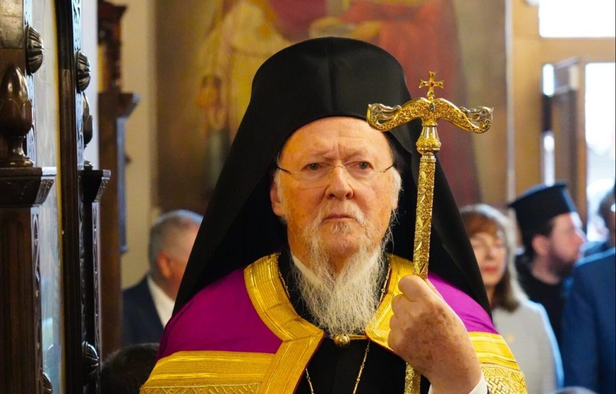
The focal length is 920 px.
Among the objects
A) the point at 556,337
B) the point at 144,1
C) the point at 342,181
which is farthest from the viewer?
the point at 144,1

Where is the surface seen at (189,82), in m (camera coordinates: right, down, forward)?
(-1.20, -1.16, 9.40)

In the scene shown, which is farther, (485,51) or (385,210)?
(485,51)

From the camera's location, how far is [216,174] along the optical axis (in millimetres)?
9414

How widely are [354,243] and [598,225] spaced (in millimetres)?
7910

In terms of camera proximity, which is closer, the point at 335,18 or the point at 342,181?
the point at 342,181

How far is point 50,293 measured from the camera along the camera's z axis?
2516mm

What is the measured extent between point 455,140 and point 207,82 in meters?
2.60

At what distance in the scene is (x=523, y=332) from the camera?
5.27 m

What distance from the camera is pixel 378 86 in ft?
10.3

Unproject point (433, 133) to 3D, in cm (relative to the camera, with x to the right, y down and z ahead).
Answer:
(32, -16, 236)

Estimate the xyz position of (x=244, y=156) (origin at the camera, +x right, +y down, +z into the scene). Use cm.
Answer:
(-22, -14, 317)

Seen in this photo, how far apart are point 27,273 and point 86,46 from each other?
318 centimetres

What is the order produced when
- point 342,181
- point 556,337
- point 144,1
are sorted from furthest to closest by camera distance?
1. point 144,1
2. point 556,337
3. point 342,181

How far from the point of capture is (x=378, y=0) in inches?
382

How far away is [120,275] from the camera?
6.99 metres

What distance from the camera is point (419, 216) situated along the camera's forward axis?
239 cm

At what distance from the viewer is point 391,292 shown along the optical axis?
3094 mm

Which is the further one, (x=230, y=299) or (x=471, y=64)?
(x=471, y=64)

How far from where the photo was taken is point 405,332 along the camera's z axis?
2455mm

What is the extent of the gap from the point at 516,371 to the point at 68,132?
157cm

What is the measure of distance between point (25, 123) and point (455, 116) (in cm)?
104

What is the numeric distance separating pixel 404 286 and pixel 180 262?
171 inches
